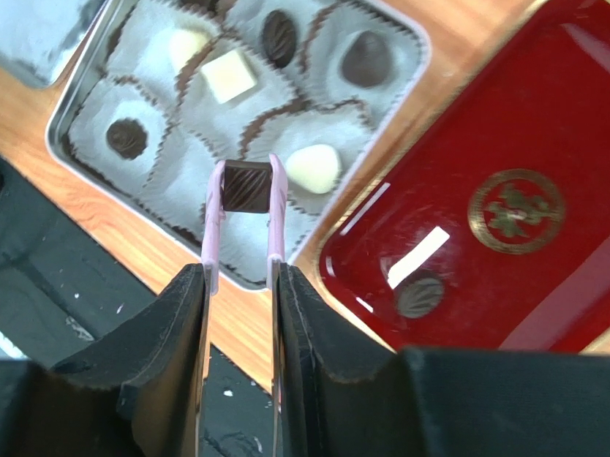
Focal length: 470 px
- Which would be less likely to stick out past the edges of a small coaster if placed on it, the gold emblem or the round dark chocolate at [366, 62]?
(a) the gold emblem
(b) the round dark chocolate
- (b)
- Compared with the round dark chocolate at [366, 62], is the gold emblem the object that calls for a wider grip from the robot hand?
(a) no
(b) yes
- (b)
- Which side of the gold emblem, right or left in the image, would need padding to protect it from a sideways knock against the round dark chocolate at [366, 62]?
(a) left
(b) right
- (a)
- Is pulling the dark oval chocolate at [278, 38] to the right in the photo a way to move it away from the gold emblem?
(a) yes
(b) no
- (b)
